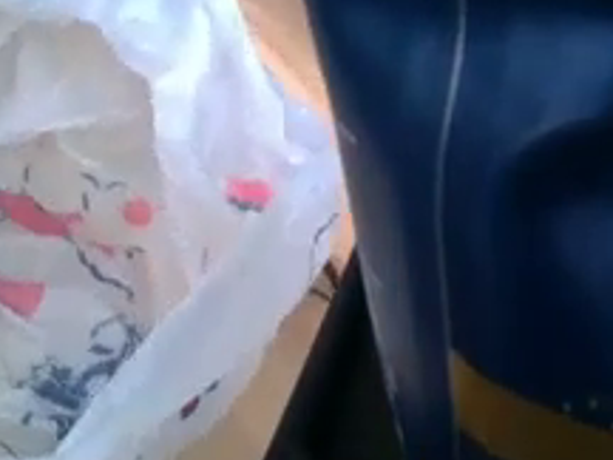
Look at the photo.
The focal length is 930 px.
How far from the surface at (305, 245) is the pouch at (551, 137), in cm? 32.7
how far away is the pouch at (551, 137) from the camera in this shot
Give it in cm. 5.2
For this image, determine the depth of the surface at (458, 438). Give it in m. 0.065
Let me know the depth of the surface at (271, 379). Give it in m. 0.485
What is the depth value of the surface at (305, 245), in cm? 37.8
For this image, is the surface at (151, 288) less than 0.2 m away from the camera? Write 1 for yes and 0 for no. 0
